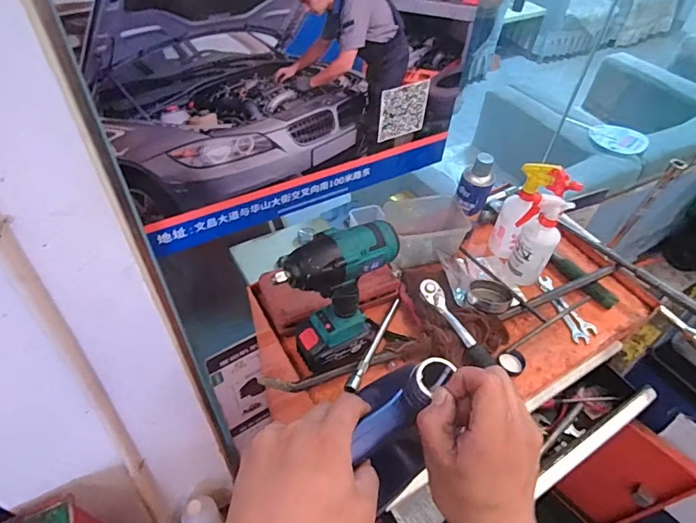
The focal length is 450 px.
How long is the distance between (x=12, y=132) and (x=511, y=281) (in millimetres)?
836

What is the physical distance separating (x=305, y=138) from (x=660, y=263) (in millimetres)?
2187

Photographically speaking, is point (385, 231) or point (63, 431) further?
point (63, 431)

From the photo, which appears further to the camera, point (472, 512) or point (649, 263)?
point (649, 263)

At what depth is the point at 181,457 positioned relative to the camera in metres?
1.05

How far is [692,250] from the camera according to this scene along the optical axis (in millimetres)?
2238

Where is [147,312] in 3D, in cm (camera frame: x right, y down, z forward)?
(-32.2, 8.3, 72.4)

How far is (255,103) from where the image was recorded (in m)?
0.65

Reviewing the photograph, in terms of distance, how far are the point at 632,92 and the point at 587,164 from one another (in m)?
0.84

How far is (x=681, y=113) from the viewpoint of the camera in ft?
6.60

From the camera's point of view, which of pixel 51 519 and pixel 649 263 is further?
pixel 649 263

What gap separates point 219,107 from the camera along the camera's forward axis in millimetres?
626

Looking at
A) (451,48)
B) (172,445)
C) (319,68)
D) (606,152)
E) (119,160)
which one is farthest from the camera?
(606,152)

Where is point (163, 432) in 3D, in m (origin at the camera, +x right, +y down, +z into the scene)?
(-0.403, 0.372, 0.981)

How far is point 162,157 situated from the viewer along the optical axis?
2.087 ft

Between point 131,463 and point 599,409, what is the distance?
1012mm

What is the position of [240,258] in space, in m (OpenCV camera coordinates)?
(-0.412, -0.012, 1.719)

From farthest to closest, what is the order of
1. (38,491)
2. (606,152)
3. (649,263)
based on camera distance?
(649,263), (606,152), (38,491)

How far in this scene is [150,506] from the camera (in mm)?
1040

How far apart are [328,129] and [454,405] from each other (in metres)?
0.51

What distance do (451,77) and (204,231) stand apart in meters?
0.52

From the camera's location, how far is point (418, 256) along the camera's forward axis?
3.038 ft

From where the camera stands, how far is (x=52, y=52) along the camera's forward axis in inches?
17.62
